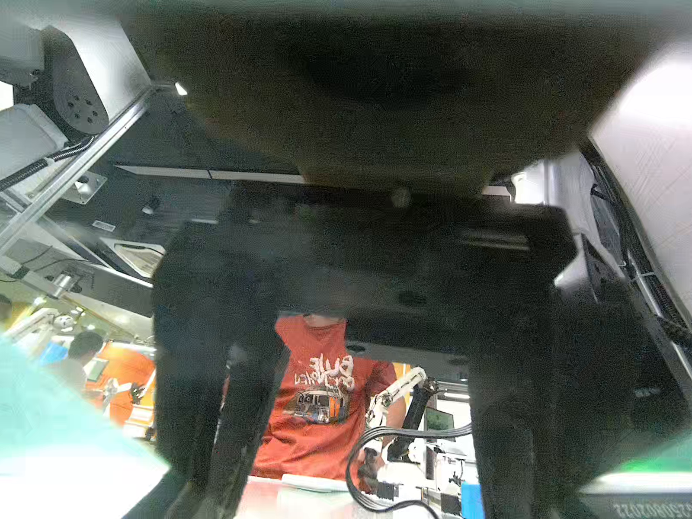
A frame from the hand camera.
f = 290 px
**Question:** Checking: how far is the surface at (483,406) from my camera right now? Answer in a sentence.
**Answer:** The surface at (483,406) lies at roughly 8.1cm from the camera.

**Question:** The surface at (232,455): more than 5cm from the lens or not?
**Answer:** yep

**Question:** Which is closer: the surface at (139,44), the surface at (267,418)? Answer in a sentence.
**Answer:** Looking at the surface at (139,44) and the surface at (267,418), what sits nearer the lens is the surface at (139,44).

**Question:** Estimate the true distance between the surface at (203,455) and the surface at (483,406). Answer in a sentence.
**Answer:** The 3D distance between the surface at (203,455) and the surface at (483,406) comes to 7.4cm.

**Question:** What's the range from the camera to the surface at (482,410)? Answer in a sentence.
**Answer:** Judging by eye, the surface at (482,410) is 8.2cm from the camera.

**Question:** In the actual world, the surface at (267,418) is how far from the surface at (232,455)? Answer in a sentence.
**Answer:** The vector from the surface at (267,418) to the surface at (232,455) has a length of 1.2cm.

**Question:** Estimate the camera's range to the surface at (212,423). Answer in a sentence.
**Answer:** The estimated depth of the surface at (212,423) from the camera is 7.7cm.

